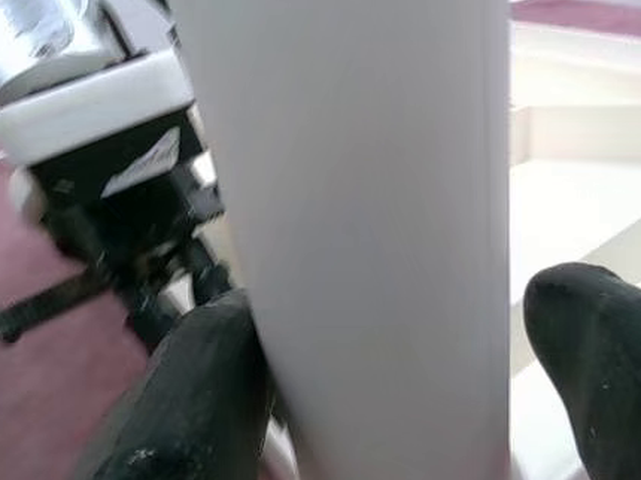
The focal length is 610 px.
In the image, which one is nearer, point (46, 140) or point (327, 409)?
point (327, 409)

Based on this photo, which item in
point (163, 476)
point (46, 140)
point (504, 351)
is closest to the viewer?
point (163, 476)

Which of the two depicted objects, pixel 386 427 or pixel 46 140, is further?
pixel 46 140

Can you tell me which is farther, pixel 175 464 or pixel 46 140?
pixel 46 140

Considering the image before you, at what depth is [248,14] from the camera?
64mm

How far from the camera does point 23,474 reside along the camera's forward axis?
225 mm

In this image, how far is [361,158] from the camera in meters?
0.07

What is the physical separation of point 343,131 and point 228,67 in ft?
0.05

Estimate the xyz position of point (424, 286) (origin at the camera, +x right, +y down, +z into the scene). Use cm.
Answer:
(1.3, 0.6, 7.3)

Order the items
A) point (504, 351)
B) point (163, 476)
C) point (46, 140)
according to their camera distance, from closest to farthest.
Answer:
point (163, 476) < point (504, 351) < point (46, 140)

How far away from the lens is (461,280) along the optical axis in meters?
0.07

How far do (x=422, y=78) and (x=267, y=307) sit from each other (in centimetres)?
3.5

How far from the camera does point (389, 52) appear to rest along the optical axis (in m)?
0.06

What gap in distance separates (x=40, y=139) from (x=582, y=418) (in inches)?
6.00

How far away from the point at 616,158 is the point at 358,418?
0.984ft

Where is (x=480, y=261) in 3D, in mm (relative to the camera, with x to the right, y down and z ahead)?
(20, 3, 74)

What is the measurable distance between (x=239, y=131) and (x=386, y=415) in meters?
0.04

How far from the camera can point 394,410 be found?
8.0 cm

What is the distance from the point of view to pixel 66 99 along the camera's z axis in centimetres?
17.2

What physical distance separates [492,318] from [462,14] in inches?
1.53

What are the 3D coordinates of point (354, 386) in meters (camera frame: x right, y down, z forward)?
(0.004, 0.019, 0.079)

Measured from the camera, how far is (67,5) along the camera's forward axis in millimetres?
215

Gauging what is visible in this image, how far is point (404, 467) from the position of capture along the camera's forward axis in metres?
0.09
